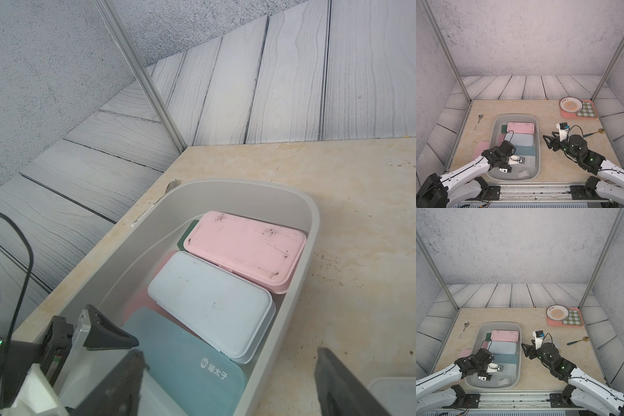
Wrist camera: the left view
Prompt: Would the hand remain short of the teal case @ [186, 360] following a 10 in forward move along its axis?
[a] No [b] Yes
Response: [a]

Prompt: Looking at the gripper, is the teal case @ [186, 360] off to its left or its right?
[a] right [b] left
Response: [b]

